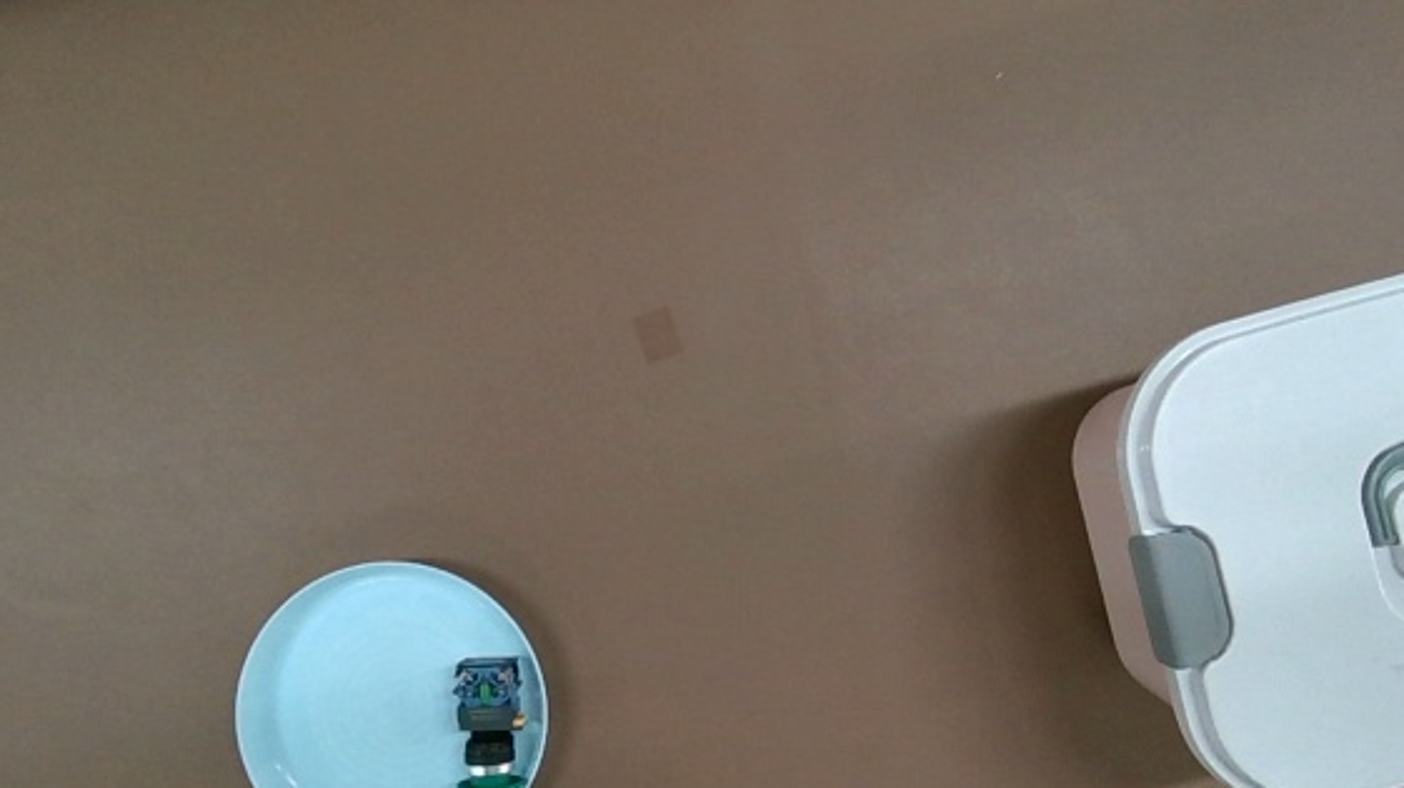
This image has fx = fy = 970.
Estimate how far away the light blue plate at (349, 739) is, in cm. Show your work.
True size ≈ 18.6 cm
Edges: (248, 653), (536, 770)
Apparent size = √((536 - 248)² + (770 - 653)²) = 311 px
Distance from the camera = focal length · true size / apparent size = 970 · 18.6 / 311 = 58.0 cm
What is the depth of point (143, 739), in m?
0.590
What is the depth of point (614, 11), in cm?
59.3
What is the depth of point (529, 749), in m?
0.584
